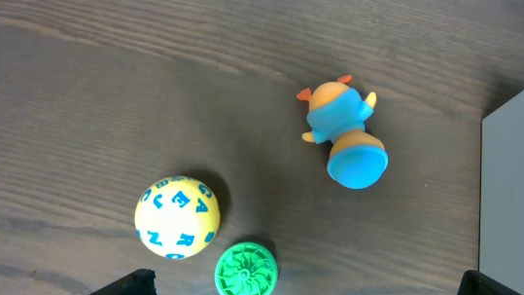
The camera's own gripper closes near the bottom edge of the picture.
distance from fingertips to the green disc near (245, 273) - 176mm
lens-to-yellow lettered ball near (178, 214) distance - 233mm
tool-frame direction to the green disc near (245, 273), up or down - down
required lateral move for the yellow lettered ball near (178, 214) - left
